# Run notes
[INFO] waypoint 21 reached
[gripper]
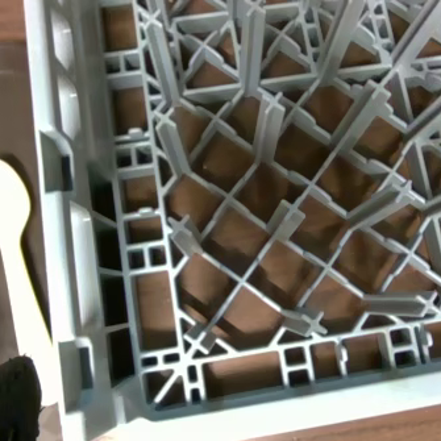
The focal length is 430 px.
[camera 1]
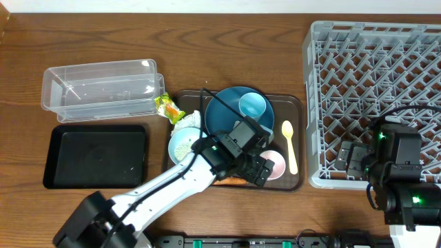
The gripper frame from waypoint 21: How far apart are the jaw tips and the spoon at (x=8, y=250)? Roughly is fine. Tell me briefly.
Distance from the fingertips to the spoon at (x=8, y=250): 0.23m.
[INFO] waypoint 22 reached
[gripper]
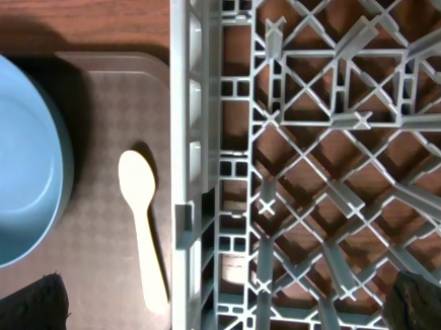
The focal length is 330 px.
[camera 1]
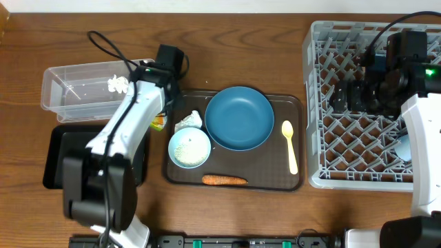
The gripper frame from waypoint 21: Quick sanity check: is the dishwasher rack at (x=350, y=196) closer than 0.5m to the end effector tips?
Yes
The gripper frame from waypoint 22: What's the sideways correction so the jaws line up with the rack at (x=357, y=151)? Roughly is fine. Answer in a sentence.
Measured sideways from the fingers, the position of the rack at (x=357, y=151) is 0.11m to the right.
